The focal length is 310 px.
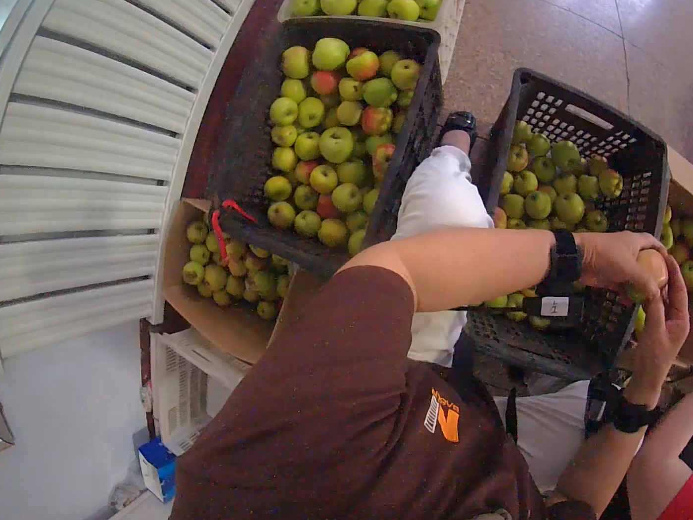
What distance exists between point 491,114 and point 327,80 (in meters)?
0.434

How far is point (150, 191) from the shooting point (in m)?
0.696

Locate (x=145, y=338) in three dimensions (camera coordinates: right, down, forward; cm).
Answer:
(-66.9, 25.3, 82.1)

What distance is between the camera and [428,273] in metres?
0.259

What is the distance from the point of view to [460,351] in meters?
0.406

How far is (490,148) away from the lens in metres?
0.668

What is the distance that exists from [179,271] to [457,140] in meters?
0.817

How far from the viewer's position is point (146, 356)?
0.832 m

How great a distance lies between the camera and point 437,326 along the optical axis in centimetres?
35.9

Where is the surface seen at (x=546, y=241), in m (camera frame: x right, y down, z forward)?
(0.187, -0.019, 0.241)

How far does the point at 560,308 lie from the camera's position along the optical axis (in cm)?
24.9

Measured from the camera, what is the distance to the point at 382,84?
52.0 cm

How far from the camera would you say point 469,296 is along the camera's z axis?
0.854 feet

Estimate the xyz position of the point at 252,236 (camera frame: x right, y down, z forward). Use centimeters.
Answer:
(-24.2, -6.1, 75.6)
